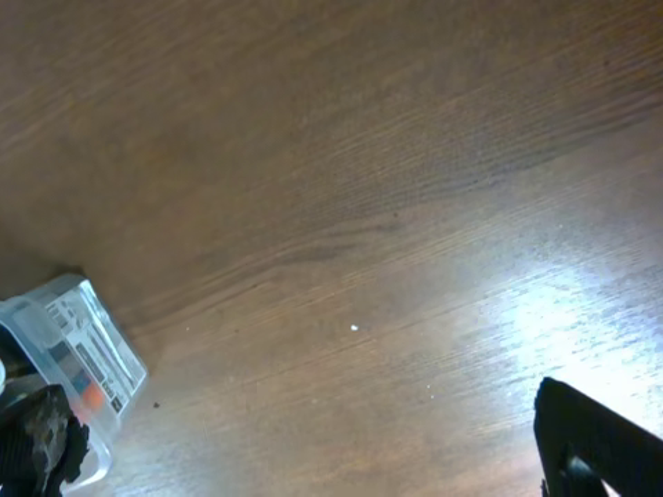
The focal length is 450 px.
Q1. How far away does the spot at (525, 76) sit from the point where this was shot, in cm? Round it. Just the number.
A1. 30

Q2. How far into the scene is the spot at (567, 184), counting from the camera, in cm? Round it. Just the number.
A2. 32

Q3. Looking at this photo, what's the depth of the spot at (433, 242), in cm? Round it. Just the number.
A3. 33

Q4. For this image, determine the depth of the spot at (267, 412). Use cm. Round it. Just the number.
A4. 37

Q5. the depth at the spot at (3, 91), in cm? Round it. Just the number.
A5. 30

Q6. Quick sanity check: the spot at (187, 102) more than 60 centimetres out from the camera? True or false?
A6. False

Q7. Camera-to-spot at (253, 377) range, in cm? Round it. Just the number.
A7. 36

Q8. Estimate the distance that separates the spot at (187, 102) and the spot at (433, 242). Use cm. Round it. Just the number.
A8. 20

